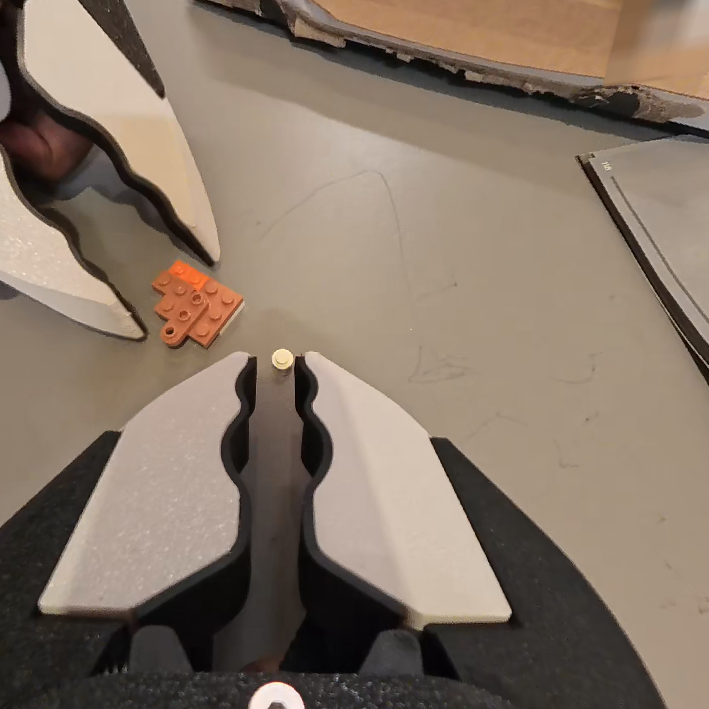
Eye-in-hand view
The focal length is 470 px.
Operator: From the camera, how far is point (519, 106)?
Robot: 23.6 centimetres
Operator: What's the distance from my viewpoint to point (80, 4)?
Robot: 13.4 centimetres
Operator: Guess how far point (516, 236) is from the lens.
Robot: 20.6 centimetres
